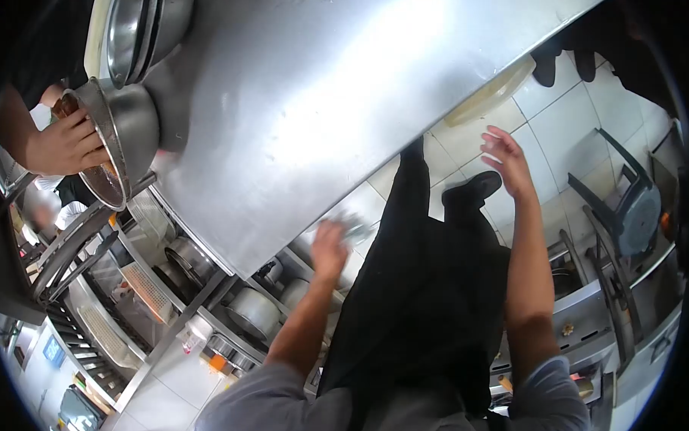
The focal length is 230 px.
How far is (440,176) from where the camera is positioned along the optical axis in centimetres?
98.0

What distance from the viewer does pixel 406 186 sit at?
31.29 inches

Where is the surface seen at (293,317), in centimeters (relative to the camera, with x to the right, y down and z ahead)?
(-10.3, 20.8, 43.9)

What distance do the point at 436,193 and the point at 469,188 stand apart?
0.159 metres

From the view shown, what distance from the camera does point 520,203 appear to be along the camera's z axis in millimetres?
342

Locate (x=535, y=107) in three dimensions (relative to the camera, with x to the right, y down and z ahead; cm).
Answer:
(77.1, -43.8, 62.7)

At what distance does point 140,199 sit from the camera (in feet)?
2.985

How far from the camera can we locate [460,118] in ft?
1.678

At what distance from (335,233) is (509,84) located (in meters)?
0.591

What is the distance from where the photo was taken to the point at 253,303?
104.8 cm

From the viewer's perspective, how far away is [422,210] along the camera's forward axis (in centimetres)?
75.2

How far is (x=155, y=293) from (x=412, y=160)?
121.2cm

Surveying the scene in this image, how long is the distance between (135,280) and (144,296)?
0.094m

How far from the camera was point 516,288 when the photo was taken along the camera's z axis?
312 millimetres

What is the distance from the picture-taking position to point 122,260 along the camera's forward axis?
704 millimetres

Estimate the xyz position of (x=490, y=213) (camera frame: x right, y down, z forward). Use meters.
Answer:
(0.892, -0.018, 1.223)
